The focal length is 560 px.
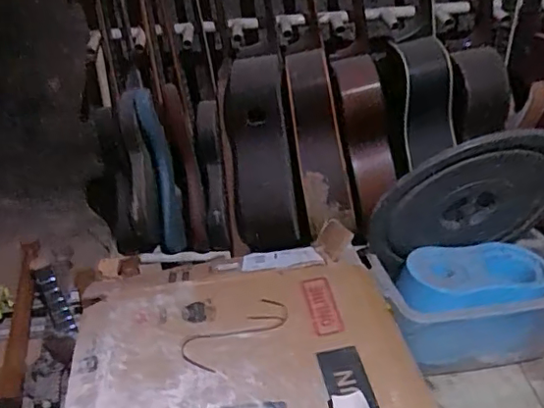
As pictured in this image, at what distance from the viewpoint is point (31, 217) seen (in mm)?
1754

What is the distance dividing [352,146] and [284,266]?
51.8cm

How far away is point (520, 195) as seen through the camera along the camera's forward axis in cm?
138.1

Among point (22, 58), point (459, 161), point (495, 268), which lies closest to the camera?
point (459, 161)

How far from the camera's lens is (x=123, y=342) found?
0.886 meters

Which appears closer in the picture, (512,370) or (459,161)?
(459,161)

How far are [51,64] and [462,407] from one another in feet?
4.583

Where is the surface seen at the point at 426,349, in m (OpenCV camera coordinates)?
(0.328, 0.326, 1.285)

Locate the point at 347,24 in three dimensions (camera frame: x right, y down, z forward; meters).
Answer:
(0.170, -0.441, 1.472)

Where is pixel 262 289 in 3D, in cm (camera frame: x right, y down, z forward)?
(-2.3, 15.3, 98.0)

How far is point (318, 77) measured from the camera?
138.6 cm

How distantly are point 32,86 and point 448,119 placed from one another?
3.794ft

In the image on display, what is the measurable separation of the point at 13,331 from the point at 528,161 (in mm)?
1283

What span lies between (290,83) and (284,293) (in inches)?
24.10

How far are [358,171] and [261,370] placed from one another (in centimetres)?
75.9

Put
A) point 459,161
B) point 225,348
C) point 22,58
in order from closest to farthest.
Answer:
point 225,348, point 459,161, point 22,58

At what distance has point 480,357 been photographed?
135.3cm

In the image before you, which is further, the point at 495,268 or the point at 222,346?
the point at 495,268

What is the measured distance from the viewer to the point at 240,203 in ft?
4.857

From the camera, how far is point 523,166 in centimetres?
129.8

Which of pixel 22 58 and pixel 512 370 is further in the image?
pixel 22 58

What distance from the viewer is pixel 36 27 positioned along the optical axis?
58.94 inches

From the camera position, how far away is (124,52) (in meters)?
1.478
